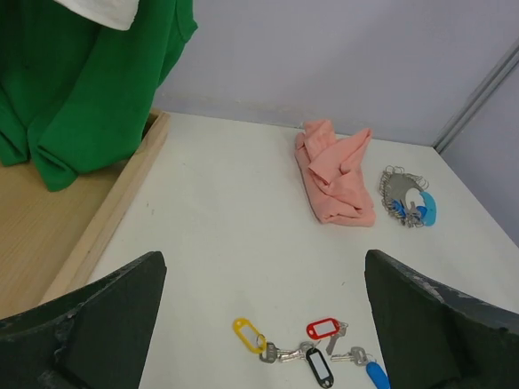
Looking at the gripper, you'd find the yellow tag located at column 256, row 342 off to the left in this shot.
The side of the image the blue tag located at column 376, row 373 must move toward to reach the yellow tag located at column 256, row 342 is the left.
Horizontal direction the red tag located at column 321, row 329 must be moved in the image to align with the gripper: left.
